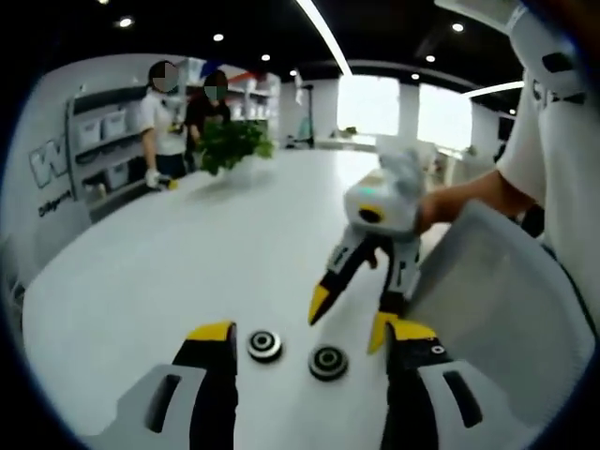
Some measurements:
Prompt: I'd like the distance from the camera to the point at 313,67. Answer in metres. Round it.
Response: 3.86 metres.

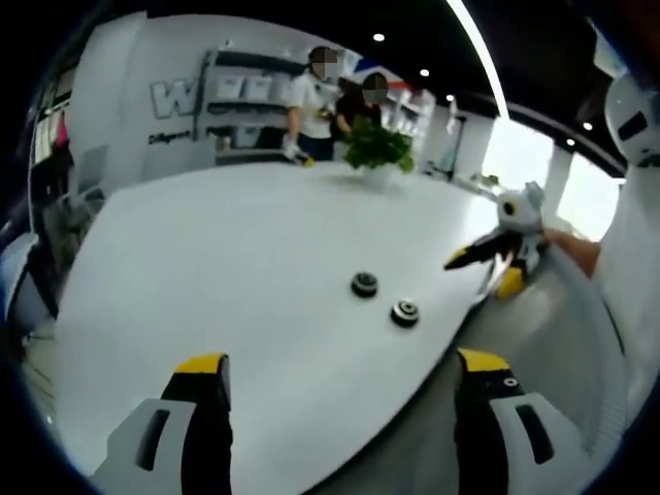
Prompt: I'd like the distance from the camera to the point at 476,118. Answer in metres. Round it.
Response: 3.64 metres.

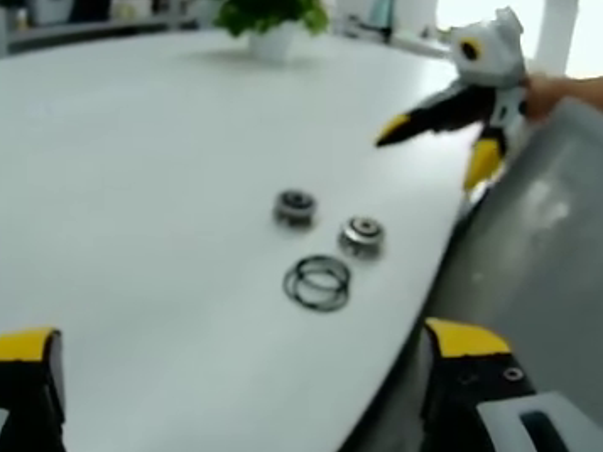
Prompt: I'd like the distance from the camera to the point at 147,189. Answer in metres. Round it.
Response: 0.34 metres.

